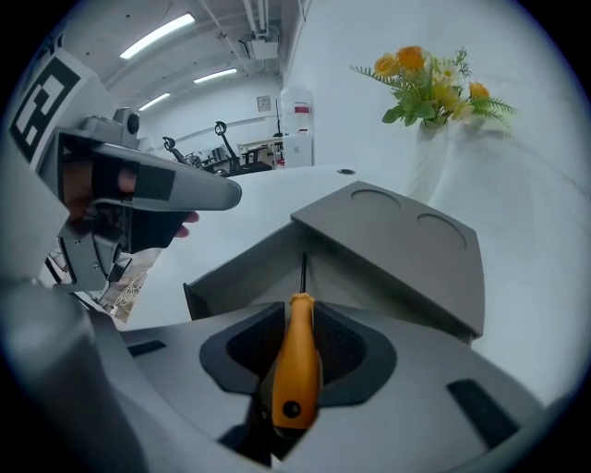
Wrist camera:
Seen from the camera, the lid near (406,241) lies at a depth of 12.8 cm.
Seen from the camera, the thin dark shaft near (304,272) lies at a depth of 15.3 cm.
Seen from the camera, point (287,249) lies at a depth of 18.2 cm.
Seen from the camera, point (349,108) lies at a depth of 49.3 cm.
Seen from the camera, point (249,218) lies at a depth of 26.9 cm.
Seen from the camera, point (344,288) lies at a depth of 14.2 cm.
